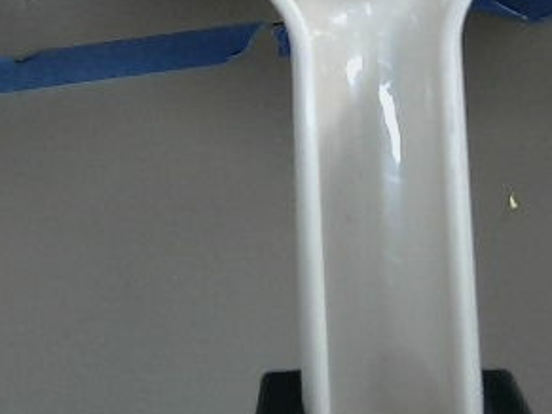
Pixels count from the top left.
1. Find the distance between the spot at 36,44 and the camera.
23.7 cm
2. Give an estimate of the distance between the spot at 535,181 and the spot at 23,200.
13.9 cm
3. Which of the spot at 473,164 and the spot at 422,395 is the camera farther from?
the spot at 473,164
